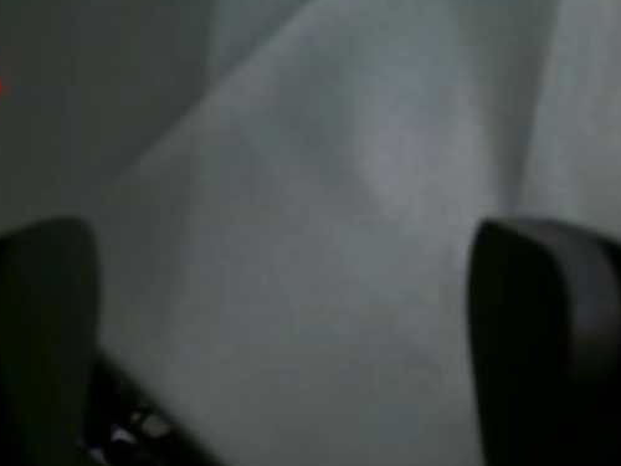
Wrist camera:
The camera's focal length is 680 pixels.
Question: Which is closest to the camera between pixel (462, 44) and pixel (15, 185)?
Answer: pixel (15, 185)

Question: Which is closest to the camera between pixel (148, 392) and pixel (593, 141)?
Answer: pixel (148, 392)

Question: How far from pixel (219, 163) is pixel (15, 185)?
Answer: 7.9 cm

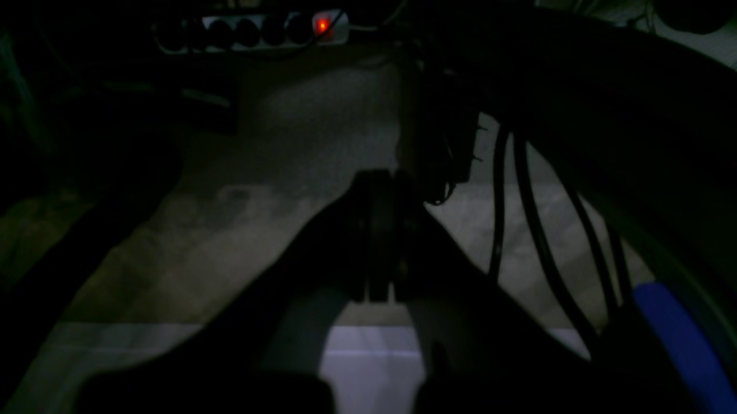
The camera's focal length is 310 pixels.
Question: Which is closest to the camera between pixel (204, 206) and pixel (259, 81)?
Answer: pixel (259, 81)

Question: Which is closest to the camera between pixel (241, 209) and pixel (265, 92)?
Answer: pixel (265, 92)

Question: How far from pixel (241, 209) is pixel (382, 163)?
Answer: 38.9 cm

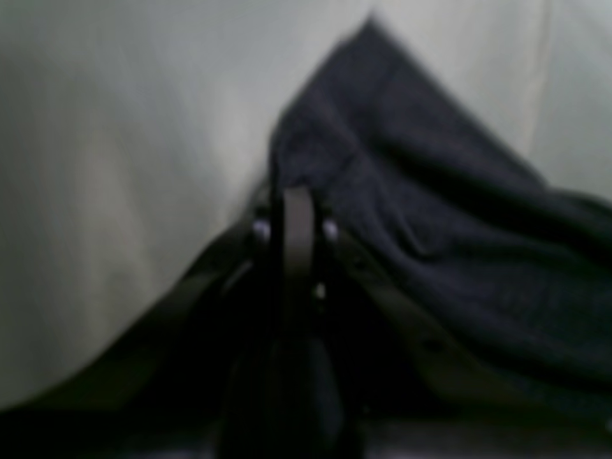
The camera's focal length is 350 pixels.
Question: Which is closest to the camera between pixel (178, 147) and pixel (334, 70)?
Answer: pixel (178, 147)

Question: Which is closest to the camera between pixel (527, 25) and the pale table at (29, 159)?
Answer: the pale table at (29, 159)

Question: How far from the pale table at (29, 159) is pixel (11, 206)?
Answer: 1.9 cm

